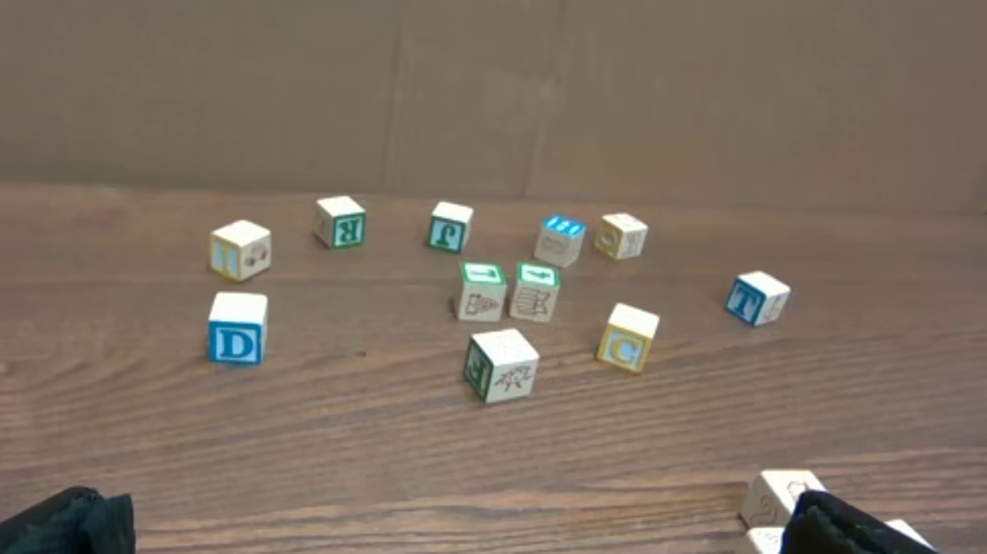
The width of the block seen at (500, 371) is 4.7 centimeters.
